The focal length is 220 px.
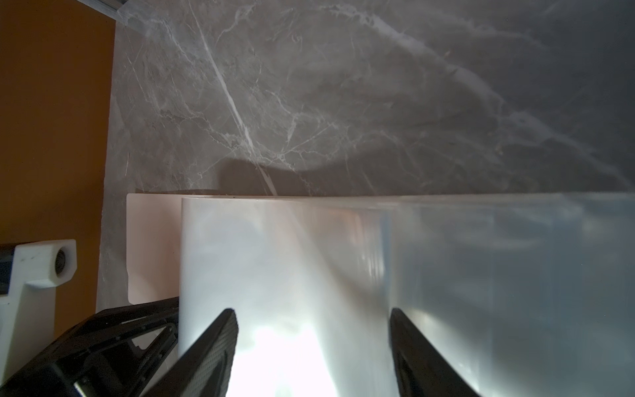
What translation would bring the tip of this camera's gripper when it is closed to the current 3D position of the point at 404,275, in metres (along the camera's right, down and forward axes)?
(0.046, -0.013, 0.016)

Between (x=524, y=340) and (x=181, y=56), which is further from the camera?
(x=181, y=56)

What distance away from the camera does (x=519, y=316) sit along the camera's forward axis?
92 millimetres

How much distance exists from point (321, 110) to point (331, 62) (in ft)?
0.10

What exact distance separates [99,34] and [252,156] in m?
0.47

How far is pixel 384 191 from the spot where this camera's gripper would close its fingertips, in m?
0.07

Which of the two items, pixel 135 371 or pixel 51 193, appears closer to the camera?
pixel 135 371

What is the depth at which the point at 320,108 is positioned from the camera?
150 mm

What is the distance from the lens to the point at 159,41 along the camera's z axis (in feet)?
0.96

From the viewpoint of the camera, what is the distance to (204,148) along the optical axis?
22.7 cm

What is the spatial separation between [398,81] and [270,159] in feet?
0.33

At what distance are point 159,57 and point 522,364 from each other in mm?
417

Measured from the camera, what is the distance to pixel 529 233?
0.09 m

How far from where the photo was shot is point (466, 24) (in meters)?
0.11

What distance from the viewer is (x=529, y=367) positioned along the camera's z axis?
0.09m

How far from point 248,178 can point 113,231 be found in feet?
1.14

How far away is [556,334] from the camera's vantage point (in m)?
0.09

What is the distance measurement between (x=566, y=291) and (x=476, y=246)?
3.1cm

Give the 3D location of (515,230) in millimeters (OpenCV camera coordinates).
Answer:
(86, 14, 93)

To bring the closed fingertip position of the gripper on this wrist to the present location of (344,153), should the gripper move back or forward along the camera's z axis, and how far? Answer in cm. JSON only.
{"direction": "forward", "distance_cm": 4.4}

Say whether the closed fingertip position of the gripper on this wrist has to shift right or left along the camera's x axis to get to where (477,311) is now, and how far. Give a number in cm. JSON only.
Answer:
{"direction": "right", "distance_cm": 7.3}

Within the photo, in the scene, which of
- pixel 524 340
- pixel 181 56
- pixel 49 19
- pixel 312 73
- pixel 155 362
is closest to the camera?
pixel 524 340

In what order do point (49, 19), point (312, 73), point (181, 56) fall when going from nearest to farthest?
1. point (312, 73)
2. point (181, 56)
3. point (49, 19)

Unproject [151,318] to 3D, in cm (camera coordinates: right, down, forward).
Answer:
(-13.1, 9.6, 18.4)

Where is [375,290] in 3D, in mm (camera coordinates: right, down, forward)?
(35, 48, 118)

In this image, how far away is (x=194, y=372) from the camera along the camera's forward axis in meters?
0.06

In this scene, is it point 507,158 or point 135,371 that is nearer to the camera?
point 507,158
